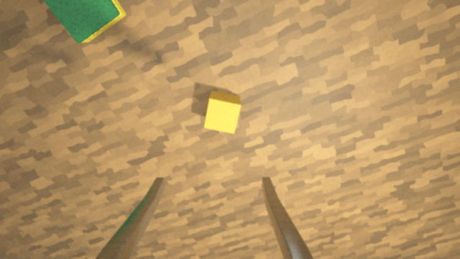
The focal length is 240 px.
1. Where does pixel <156, 65> sit, left or right, with respect to the gripper?
That's left.
2. Where does pixel <123, 34> sit, left or right, with respect to the gripper?
That's left.
3. Where does pixel <240, 39> sit, left or right, with respect to the gripper?
That's right.
4. how much further forward from the jaw tips to pixel <123, 34>
That'd be 19.1 centimetres.
5. Say whether the cube at <222, 112> is less than 9 centimetres from the pincer tips. Yes or no?
No.
6. How far ahead of the fingertips is pixel <240, 39>, measured along the gripper's pointing direction?
19.0 centimetres forward.
7. Quick check: fingertips to pixel <156, 65>, along the approach axis, how far?
19.1 centimetres forward.
